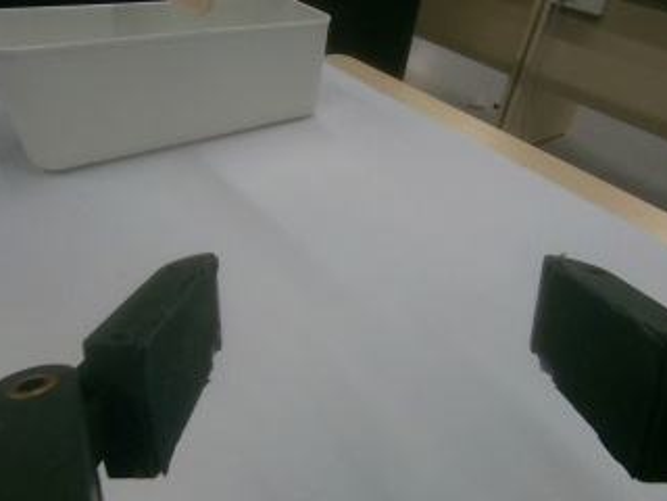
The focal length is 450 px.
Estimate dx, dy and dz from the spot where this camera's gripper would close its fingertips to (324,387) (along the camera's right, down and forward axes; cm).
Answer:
(-1.4, 6.0, 11.5)

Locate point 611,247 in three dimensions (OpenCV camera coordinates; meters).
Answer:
(0.211, -0.002, 0.341)

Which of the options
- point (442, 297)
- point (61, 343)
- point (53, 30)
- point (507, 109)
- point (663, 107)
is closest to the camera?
point (61, 343)

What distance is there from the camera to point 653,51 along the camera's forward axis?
1.321 m

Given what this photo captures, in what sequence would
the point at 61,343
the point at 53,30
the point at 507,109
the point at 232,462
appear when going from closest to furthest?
1. the point at 232,462
2. the point at 61,343
3. the point at 53,30
4. the point at 507,109

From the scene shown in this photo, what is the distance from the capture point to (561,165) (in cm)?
48.3

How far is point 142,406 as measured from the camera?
0.212ft

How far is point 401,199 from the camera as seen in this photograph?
36.5 cm

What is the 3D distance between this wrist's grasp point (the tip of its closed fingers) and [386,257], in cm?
19.8

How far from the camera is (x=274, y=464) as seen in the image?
19.6 cm

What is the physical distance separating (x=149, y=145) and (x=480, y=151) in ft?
1.007

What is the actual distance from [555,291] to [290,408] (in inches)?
6.11

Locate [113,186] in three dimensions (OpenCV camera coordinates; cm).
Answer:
(-16.5, -4.8, 34.0)

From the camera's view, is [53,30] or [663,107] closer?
[53,30]

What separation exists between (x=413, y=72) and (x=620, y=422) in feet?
8.910

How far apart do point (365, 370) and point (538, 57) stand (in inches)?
66.62

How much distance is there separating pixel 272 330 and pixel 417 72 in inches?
101.92

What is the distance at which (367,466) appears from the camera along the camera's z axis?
0.650 feet

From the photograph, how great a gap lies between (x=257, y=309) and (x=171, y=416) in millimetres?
190

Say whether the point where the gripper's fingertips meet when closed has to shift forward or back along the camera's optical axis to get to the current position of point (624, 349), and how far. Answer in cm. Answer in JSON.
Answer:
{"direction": "back", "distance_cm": 3.8}

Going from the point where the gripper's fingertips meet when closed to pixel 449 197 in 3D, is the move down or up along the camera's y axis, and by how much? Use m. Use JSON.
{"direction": "up", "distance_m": 0.053}

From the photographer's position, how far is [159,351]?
2.67 inches

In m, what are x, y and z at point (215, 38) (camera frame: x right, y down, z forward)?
(-0.093, -0.167, 0.356)

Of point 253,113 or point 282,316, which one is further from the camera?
point 253,113

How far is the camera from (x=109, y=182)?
34.2cm

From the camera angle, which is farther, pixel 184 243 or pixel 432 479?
pixel 184 243

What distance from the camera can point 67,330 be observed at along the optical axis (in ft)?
0.782
